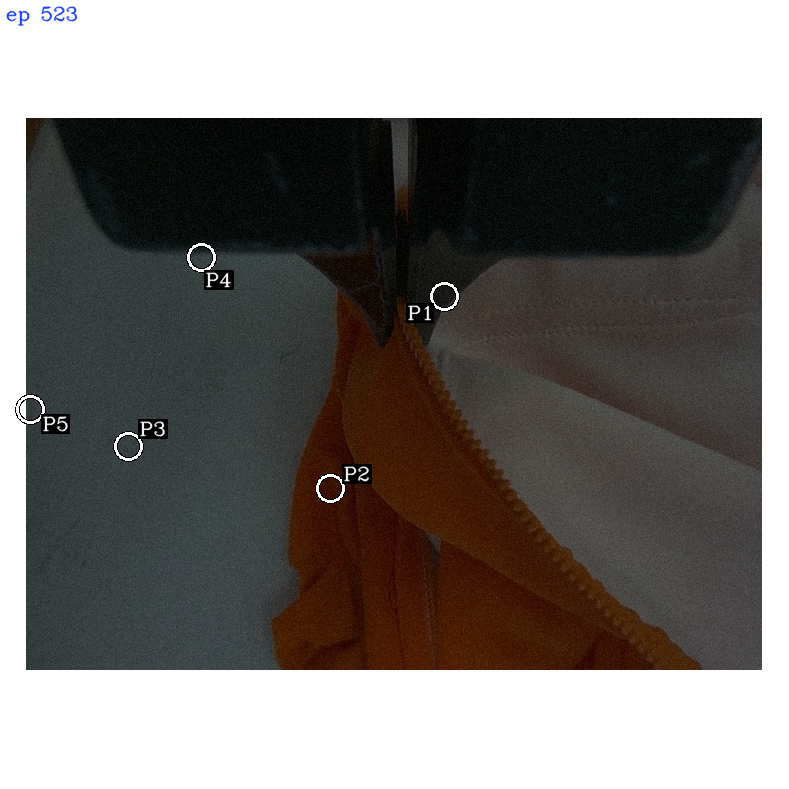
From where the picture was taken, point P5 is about 0.248 m away.
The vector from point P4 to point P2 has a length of 0.145 m.
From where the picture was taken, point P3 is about 0.250 m away.
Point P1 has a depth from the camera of 0.099 m.
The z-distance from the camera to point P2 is 0.243 m.
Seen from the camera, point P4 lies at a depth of 0.245 m.
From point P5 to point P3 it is 0.058 m.
